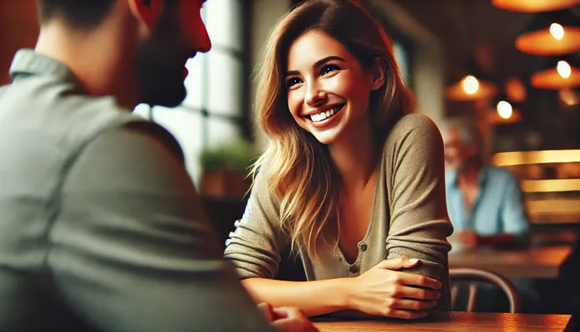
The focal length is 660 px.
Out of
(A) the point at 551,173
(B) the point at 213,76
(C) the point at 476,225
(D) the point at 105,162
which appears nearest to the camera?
(D) the point at 105,162

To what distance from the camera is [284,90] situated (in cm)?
100

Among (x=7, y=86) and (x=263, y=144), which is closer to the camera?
(x=7, y=86)

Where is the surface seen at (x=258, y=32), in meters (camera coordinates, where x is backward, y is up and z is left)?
(-3.00, 0.60, 0.14)

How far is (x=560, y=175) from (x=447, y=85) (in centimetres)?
218

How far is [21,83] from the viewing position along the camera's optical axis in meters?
0.56

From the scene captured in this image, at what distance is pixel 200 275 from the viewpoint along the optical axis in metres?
0.46

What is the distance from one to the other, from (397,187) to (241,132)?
8.74 ft

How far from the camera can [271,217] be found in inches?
40.8

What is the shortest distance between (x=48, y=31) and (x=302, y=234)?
54 cm

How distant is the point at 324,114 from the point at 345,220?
0.17 metres

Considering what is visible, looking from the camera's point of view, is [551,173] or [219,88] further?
[551,173]

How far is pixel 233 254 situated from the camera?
3.38ft

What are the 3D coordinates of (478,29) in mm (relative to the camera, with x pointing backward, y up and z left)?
(-7230, 1487, -2056)

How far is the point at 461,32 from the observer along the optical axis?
23.5 feet

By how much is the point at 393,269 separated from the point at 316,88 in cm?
28

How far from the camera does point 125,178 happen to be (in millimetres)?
458

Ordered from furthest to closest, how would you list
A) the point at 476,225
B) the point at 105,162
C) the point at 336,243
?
the point at 476,225, the point at 336,243, the point at 105,162

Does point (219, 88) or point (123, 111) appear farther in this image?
point (219, 88)

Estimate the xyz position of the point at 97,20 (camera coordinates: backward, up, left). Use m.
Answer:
(-0.55, 0.12, 0.16)

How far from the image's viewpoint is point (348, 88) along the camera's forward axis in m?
0.96

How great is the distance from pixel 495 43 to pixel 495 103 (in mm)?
3770

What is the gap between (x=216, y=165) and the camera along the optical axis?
310 cm
